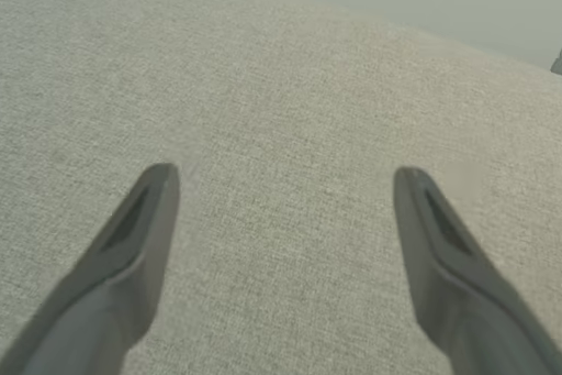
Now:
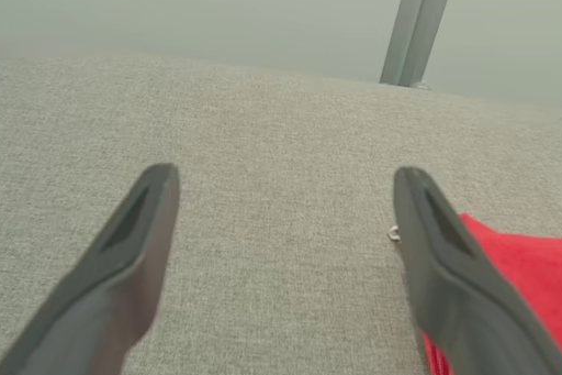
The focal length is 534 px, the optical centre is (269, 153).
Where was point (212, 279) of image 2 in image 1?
hidden
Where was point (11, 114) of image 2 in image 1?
[243, 33]
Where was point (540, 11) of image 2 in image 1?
out of view
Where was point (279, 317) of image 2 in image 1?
[487, 249]
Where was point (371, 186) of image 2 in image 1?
out of view
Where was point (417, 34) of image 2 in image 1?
out of view
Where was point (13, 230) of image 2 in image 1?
[258, 126]
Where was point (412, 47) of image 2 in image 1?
out of view
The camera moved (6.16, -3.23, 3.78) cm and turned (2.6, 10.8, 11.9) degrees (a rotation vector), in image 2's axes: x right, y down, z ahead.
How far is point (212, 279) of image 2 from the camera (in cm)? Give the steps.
In image 1: hidden, so can't triangulate
Depth by eye ≈ 25.3 cm
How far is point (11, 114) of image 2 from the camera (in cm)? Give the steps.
In image 1: (243, 33)
Lens distortion: small
With the camera's turn undone = (243, 33) rotated by (-2.6, -10.8, -11.9) degrees = (119, 73)
Disparity in x = 119 − 11 = 108 px
Pixels from centre = 119 − 269 = -150 px
Depth = (focal length × move right − pixels from centre × move ahead) / disparity = (534 × 6.16 − (-150) × 3.78) / 108 = (3289.44 − (-567)) / 108 = 3856.44 / 108 = 35.7 cm
